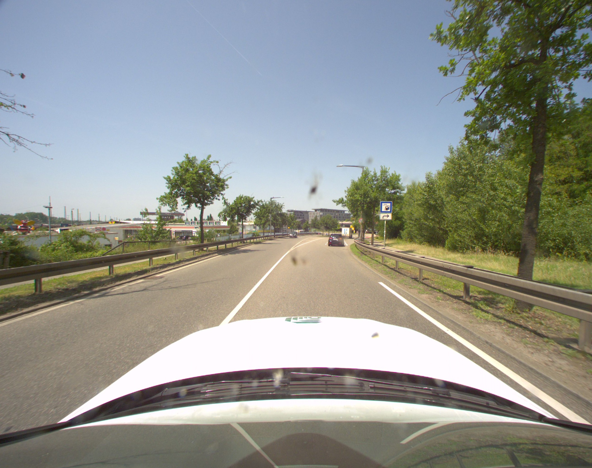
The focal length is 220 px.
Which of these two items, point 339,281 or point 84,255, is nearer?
point 339,281

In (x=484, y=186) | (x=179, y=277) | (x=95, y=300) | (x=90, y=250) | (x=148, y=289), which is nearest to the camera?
(x=95, y=300)

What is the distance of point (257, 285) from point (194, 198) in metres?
11.8

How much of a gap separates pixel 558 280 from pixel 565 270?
0.57 m

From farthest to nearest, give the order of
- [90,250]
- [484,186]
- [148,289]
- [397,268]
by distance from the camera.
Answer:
1. [484,186]
2. [90,250]
3. [397,268]
4. [148,289]

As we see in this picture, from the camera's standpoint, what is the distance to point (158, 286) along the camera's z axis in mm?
6407

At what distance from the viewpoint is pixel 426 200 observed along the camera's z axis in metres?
17.8

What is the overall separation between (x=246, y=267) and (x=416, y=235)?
783 inches

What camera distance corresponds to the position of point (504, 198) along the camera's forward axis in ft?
36.0

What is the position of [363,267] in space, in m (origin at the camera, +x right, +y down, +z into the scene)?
(2.87, 1.55, 10.04)

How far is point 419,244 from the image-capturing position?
21.1 metres

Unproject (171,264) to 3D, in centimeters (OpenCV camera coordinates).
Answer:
(-560, 137, 966)

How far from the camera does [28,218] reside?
2913 centimetres

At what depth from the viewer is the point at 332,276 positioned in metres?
7.89

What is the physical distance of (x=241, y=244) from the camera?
25.6 metres

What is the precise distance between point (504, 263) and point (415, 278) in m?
3.99

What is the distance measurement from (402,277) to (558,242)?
40.9 ft

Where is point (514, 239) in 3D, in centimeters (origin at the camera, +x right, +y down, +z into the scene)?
(1091, 36, 1128)

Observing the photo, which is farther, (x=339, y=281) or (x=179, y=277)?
(x=179, y=277)

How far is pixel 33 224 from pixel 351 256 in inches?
1560

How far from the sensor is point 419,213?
19.5 meters

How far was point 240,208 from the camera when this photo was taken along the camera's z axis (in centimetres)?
2768
